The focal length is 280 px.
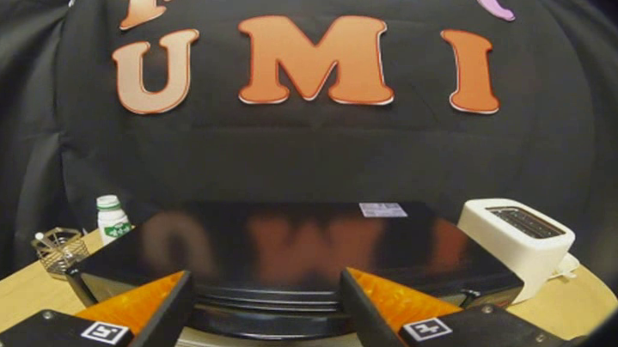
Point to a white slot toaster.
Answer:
(518, 241)

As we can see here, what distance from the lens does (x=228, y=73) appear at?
2.109 ft

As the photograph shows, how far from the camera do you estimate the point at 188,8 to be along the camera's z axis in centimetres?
60.1

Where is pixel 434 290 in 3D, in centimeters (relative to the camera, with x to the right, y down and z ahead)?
(8.2, 8.2, 15.0)

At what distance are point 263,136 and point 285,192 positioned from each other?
0.169m

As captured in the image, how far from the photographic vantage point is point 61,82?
633 millimetres

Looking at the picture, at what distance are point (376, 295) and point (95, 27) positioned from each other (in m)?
1.045

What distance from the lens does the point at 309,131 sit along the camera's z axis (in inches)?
26.16

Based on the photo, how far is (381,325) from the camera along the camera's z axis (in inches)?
3.67

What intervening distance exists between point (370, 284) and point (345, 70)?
60.0 cm

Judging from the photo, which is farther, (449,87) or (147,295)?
(449,87)

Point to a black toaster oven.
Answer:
(312,237)

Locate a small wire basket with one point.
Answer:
[60, 252]

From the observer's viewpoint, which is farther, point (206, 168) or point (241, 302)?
point (206, 168)

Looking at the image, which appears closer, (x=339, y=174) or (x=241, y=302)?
(x=241, y=302)

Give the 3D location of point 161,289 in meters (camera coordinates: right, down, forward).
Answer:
(-0.073, 0.067, 0.116)

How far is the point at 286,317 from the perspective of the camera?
0.145 m

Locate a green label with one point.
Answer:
(118, 228)

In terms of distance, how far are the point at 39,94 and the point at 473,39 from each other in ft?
4.343

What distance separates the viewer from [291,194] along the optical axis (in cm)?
70.4

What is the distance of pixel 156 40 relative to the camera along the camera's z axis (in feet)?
2.064
